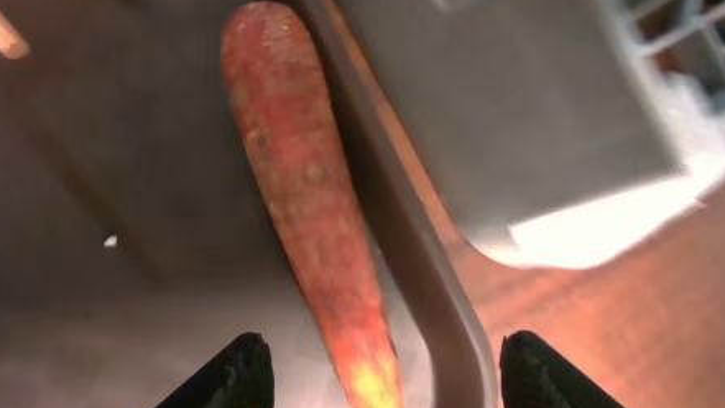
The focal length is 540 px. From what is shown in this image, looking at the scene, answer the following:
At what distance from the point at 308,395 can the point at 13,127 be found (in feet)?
0.375

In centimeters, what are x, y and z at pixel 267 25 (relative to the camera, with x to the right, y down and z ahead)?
(-2.5, -4.7, 14.0)

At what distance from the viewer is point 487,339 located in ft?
0.569

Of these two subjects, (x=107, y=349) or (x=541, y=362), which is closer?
(x=541, y=362)

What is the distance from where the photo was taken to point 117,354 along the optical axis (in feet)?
0.507

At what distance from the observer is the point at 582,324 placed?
0.590 ft

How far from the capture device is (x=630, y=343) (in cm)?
18.3

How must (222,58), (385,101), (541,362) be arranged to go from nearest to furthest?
(541,362)
(222,58)
(385,101)

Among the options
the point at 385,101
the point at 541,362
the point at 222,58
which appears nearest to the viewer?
the point at 541,362

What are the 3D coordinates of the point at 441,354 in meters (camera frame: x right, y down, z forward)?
(0.024, 0.045, 0.164)

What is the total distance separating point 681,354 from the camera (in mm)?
186

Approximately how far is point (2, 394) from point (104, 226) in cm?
5.1

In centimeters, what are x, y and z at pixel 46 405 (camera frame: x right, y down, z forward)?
(-8.6, 5.5, 15.1)

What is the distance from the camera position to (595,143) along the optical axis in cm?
9.4

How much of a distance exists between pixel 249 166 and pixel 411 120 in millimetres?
51

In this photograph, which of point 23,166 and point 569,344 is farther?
point 569,344

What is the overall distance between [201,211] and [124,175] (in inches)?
0.95

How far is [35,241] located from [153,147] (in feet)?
0.134

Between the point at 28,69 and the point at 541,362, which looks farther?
the point at 28,69

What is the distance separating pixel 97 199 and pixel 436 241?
9.8 cm

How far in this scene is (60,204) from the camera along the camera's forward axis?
0.154m

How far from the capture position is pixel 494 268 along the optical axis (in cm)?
17.5

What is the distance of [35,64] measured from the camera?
0.154 m
